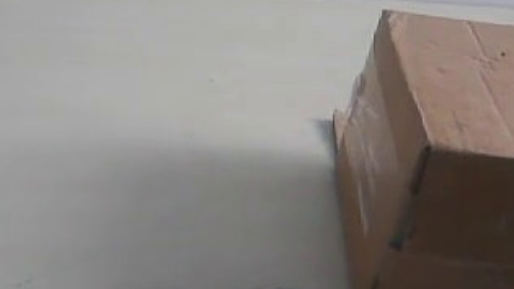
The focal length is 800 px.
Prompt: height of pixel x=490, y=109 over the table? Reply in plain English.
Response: Its height is 107 millimetres.

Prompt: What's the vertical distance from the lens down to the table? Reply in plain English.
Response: The camera is at 275 millimetres.

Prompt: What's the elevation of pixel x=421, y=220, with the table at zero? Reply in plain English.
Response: It's 72 millimetres up.

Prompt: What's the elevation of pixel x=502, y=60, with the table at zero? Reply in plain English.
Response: It's 107 millimetres up.

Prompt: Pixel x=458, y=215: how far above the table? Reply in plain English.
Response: It's 77 millimetres up.

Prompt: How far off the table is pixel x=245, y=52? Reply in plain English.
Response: It's 0 millimetres up.

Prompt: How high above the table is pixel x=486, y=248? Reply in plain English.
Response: It's 61 millimetres up.

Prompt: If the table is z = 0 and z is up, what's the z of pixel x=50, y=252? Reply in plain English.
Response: It's 0 millimetres up.

